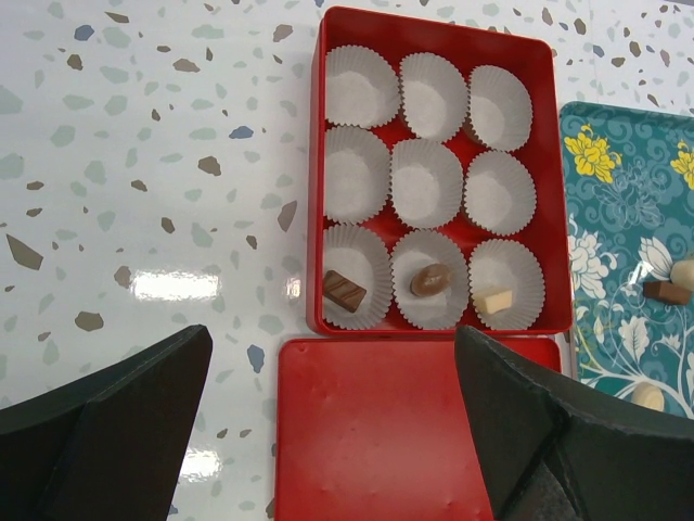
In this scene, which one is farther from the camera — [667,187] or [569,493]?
[667,187]

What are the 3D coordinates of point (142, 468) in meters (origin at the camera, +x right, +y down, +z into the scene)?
(-0.050, 0.048, 0.099)

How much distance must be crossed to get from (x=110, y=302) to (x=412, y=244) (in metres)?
0.237

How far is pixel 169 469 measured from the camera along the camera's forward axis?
0.114m

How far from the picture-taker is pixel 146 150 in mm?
332

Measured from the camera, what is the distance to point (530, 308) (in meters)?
0.358

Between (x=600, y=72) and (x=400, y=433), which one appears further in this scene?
(x=600, y=72)

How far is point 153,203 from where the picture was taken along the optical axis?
328mm

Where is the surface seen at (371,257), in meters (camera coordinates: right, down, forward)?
(0.014, -0.005, 0.347)

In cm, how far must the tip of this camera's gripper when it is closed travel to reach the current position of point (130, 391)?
6.9

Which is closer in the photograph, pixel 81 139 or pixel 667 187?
pixel 81 139

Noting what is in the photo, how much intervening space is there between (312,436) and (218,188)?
0.210m

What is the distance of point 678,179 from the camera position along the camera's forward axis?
44.3cm

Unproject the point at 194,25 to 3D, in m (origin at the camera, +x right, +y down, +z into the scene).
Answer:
(-0.136, -0.203, 0.356)

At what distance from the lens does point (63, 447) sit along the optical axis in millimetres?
72

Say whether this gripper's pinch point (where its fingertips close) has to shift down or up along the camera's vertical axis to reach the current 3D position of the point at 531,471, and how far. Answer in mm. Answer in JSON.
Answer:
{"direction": "down", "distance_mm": 19}

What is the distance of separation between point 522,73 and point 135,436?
0.414 meters

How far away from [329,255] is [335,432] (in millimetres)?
140

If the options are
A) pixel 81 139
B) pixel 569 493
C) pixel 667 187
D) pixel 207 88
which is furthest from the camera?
pixel 667 187

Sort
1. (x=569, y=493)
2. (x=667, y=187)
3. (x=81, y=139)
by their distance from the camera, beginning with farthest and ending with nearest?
(x=667, y=187) → (x=81, y=139) → (x=569, y=493)

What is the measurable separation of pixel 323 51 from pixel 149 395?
290 millimetres

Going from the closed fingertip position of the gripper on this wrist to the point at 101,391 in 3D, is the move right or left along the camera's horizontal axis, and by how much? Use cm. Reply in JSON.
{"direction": "left", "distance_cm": 4.4}

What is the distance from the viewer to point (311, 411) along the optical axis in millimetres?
330

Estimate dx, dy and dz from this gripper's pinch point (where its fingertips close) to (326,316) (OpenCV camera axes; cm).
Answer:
(-1.3, 1.6, 18.2)

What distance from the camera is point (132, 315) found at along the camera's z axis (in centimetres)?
31.3

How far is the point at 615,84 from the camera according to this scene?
0.450 m

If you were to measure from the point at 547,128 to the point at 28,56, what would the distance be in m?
0.420
